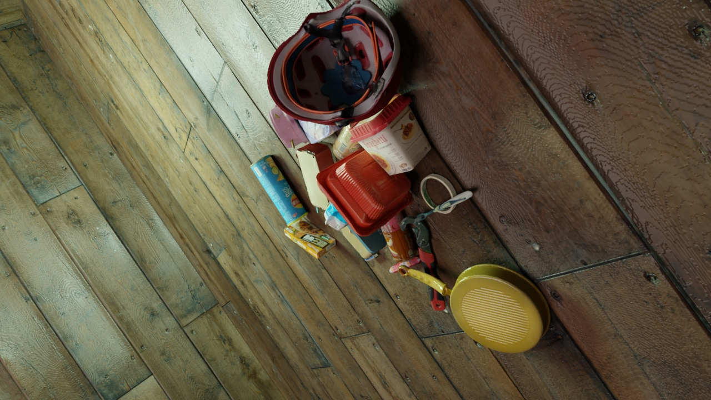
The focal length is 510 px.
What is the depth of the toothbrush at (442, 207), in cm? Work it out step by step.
Opposite edges: (417, 220), (472, 192)
Physical size parallel to the image plane ~ 12.5 cm
Size in pixels = sqrt((472 - 417)**2 + (220 - 192)**2) = 62 px
Distance from the camera = focal length * physical size / size in pixels = 510 * 12.5 / 62 = 102.8 cm
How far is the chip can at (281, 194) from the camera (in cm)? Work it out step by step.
Opposite edges: (259, 159), (298, 219)
Physical size parallel to the image plane ~ 21.0 cm
Size in pixels = sqrt((298 - 259)**2 + (219 - 159)**2) = 72 px
Distance from the camera = focal length * physical size / size in pixels = 510 * 21.0 / 72 = 148.8 cm
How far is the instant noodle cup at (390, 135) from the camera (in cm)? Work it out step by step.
Opposite edges: (351, 140), (410, 97)
Physical size parallel to the image plane ~ 14.2 cm
Size in pixels = sqrt((410 - 351)**2 + (140 - 97)**2) = 73 px
Distance from the camera = focal length * physical size / size in pixels = 510 * 14.2 / 73 = 99.2 cm
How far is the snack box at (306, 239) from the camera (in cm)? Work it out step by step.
Opposite edges: (292, 222), (327, 252)
Physical size parallel to the image plane ~ 13.5 cm
Size in pixels = sqrt((327 - 292)**2 + (252 - 222)**2) = 46 px
Distance from the camera = focal length * physical size / size in pixels = 510 * 13.5 / 46 = 149.7 cm
